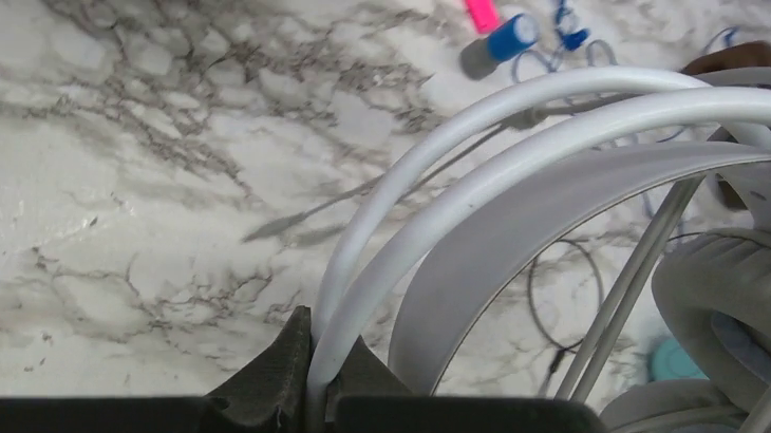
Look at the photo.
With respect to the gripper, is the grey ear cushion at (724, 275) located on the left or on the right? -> right
